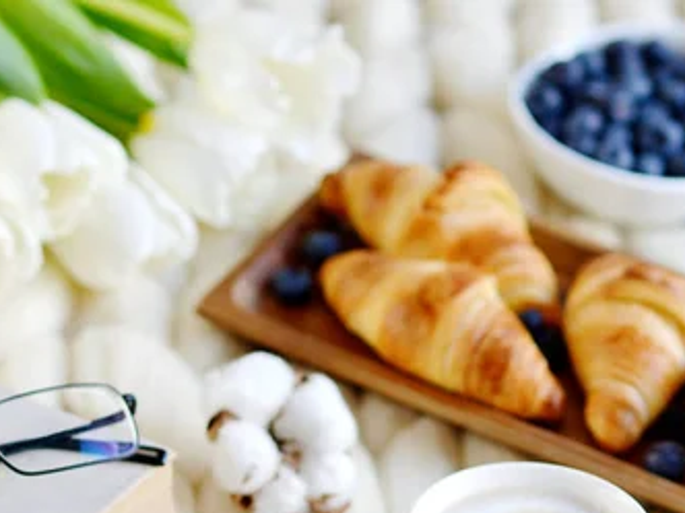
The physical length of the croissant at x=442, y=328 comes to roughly 4.3 in.
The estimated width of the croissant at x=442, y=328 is 1.9 in.
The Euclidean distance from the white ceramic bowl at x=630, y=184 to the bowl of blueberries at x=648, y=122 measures 2.1 in.
